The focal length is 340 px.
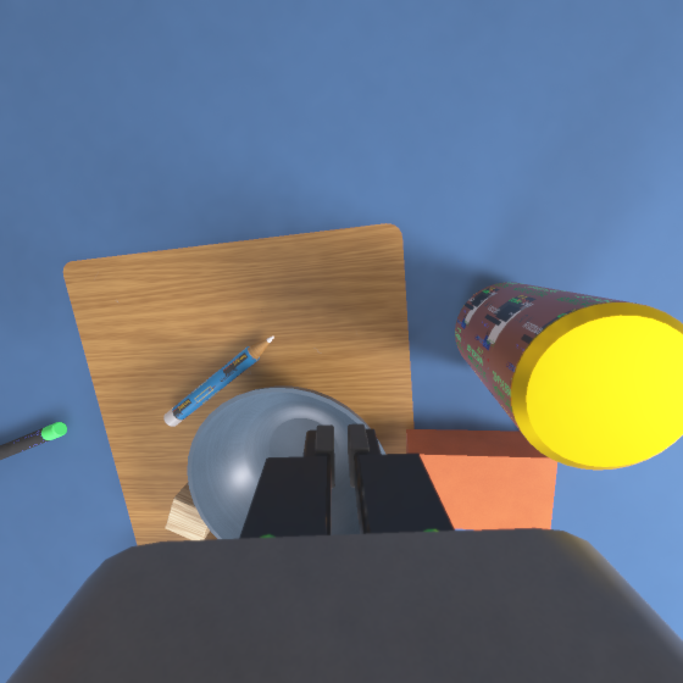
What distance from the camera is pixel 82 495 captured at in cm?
32.6

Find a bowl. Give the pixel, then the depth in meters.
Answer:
[256,437], 0.279 meters

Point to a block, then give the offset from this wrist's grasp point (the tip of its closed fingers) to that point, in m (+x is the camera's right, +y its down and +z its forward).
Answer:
(488, 477), offset (0.098, 0.047, 0.078)

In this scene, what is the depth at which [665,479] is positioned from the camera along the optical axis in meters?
0.25

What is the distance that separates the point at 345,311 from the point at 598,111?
19.5 cm

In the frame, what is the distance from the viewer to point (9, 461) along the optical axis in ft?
1.08

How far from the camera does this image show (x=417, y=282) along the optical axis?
0.791 feet

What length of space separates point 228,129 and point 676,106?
27.5cm

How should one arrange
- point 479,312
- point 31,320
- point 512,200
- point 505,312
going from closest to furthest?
point 505,312
point 479,312
point 512,200
point 31,320

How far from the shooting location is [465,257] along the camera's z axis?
0.23 m

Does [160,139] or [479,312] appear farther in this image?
[160,139]

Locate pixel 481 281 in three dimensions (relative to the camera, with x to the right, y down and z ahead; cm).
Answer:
(9.6, -4.2, 23.5)

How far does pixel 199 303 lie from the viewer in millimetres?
265

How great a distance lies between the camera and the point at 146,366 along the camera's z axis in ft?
0.93

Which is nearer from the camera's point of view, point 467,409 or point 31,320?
point 467,409

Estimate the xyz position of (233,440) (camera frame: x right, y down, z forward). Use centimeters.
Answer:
(-8.4, 7.8, 26.8)

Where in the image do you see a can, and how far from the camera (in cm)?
[578,371], 12.3 cm

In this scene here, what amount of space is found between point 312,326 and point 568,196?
189 mm

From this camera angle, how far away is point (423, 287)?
24.1cm

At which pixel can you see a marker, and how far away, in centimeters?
[216, 383], 26.4 centimeters

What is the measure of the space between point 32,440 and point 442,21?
1.462ft
